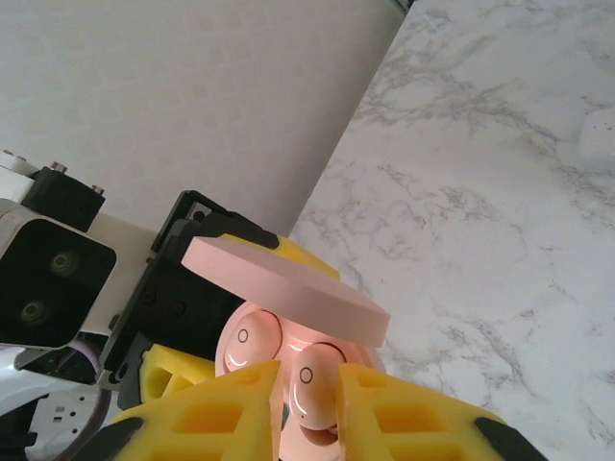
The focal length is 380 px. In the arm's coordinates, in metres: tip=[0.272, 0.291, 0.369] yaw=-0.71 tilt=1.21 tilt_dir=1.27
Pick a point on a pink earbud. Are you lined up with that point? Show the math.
Pink earbud: at (314, 367)
Going straight down, the gripper lands at: (321, 374)
Gap right in the picture: about -0.002 m
Gap up in the picture: about 0.002 m
Picture right, in the arm's axes = (cos(yaw), sin(yaw)) = (cos(-0.71), sin(-0.71)) = (0.758, -0.652)
Picture up, in the arm's axes = (-sin(yaw), cos(yaw)) = (0.652, 0.758)
Move = gap right * picture right + gap up * picture up = -0.002 * (0.758, -0.652) + 0.002 * (0.652, 0.758) = (0.000, 0.003) m
New position = tip + move = (0.272, 0.291) + (0.000, 0.003) = (0.272, 0.294) m
Distance to move = sqrt(0.000^2 + 0.003^2) = 0.003 m
Lined up (within 0.02 m)? 0.003 < 0.02, so yes
